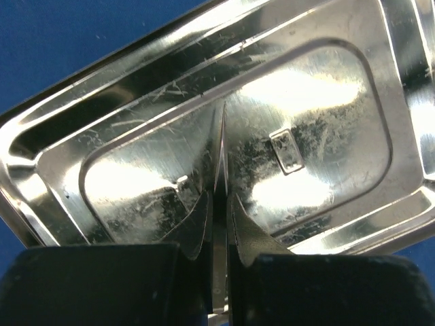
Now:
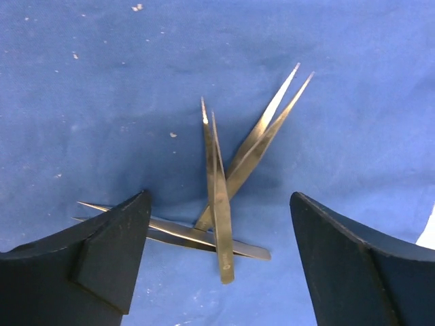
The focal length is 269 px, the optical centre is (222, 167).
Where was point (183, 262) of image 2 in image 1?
out of view
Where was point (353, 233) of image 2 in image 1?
on the gripper
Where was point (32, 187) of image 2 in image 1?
out of view
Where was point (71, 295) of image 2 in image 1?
on the gripper
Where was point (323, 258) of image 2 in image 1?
on the gripper
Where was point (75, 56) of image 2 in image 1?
out of view
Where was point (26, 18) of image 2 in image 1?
out of view
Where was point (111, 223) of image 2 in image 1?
on the gripper
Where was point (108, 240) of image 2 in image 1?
on the gripper
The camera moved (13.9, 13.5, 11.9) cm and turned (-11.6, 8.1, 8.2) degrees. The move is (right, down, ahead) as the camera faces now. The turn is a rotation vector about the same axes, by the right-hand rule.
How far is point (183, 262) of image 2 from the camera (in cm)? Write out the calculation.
Match in image 1: out of view, so can't triangulate
Depth ≈ 18.0 cm
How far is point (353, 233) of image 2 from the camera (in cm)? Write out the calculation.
Match in image 1: it moves with the camera, so can't triangulate
Depth ≈ 8.7 cm
